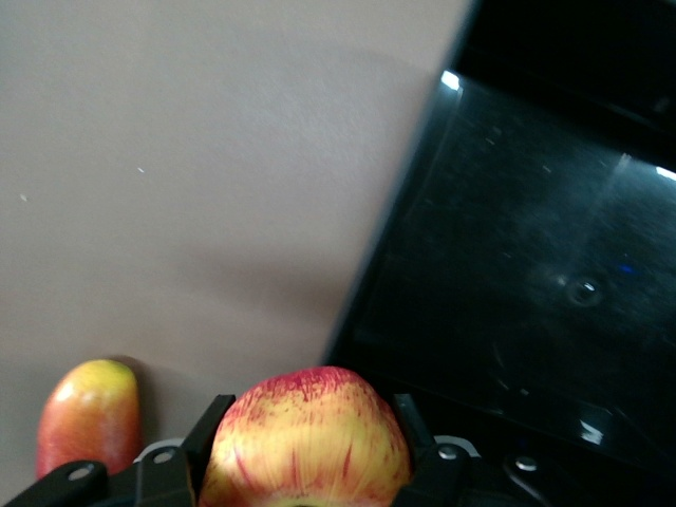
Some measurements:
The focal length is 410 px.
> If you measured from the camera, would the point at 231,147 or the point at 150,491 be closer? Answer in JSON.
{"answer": "point at 150,491"}
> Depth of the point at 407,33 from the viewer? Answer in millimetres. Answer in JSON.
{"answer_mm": 281}
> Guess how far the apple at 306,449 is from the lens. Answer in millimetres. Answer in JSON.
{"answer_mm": 109}
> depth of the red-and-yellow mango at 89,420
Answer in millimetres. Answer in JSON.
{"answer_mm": 274}
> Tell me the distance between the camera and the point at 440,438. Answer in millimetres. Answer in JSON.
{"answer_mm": 265}
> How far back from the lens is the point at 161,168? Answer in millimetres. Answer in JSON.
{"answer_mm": 295}
